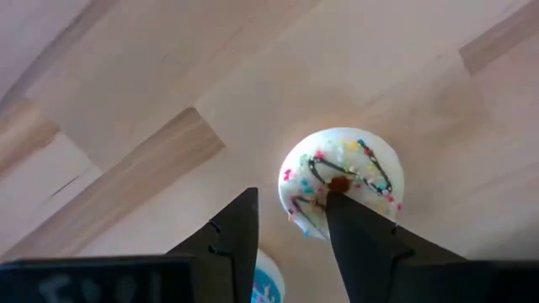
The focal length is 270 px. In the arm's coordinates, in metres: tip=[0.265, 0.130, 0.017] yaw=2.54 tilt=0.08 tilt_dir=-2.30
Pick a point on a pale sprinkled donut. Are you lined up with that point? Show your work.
Pale sprinkled donut: pixel (340, 182)
Spot straight below the gripper: (295, 197)
Gap right in the image ≈ 0.018 m
Gap up in the image ≈ 0.007 m
Image right, in the arm's axes = (cos(yaw), sin(yaw)) = (cos(2.54), sin(2.54)) = (-0.824, 0.566)
Image up, in the arm's axes = (-sin(yaw), cos(yaw)) = (-0.566, -0.824)
Move = gap right × image right + gap up × image up = 0.018 × (-0.824, 0.566) + 0.007 × (-0.566, -0.824) = (-0.019, 0.004) m
Target = tip + move = (0.265, 0.130) + (-0.019, 0.004) = (0.246, 0.134) m
Distance to move = √((-0.019)² + 0.004²) = 0.019 m
Lined up (within 0.02 m)? 0.019 < 0.02, so yes
